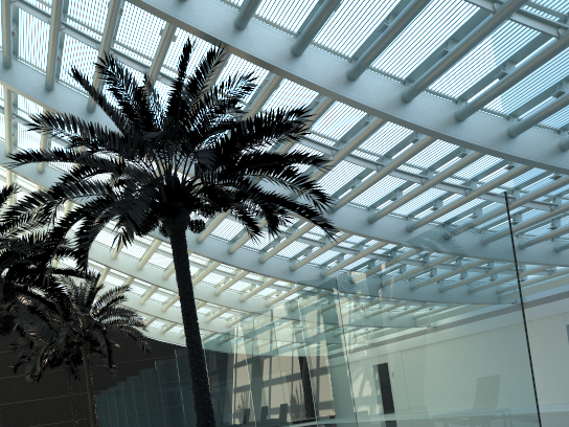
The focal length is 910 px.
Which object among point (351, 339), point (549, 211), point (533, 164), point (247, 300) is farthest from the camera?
point (247, 300)

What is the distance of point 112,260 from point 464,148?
56.5ft

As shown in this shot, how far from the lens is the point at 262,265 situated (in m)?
26.8

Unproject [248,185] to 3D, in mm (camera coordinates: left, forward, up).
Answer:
(525, 13429, 378)

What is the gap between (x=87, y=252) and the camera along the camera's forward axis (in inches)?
505

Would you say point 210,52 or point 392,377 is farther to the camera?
point 210,52

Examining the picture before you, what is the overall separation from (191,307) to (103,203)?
2.15 m

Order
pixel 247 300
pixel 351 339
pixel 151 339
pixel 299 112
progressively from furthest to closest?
pixel 151 339
pixel 247 300
pixel 299 112
pixel 351 339

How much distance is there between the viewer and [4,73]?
19.7 metres

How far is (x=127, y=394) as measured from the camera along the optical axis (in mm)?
29501

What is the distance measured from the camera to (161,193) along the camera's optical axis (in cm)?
1429

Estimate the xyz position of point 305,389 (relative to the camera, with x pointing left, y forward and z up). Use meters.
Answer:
(-0.31, 12.58, -2.44)

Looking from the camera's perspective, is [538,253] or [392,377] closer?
[392,377]

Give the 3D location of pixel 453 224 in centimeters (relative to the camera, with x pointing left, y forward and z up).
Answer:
(-150, 837, -11)

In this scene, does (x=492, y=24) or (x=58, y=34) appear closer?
(x=492, y=24)

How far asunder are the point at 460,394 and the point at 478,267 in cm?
125

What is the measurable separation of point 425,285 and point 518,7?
4.84 m

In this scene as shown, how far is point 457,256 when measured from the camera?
832cm

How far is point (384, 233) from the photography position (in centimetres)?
2139

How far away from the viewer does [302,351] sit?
12590mm

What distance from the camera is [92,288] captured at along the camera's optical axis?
3191 cm

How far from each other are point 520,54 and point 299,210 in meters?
3.92

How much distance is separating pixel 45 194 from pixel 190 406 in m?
6.78
